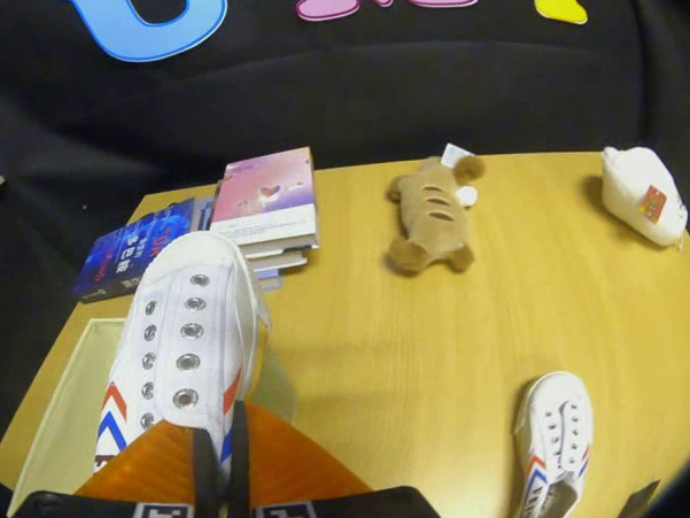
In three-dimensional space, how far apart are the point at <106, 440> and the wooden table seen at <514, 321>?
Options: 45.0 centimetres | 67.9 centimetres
45.0 centimetres
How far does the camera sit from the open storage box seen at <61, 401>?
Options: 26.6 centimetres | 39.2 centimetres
26.6 centimetres
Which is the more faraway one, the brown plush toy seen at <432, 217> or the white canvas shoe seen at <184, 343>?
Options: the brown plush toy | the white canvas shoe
the brown plush toy
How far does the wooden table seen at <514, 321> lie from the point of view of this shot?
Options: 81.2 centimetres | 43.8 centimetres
43.8 centimetres
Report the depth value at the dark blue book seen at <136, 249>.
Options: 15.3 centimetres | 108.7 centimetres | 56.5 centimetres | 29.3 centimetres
56.5 centimetres
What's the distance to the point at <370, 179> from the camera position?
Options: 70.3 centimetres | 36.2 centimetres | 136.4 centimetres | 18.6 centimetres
70.3 centimetres
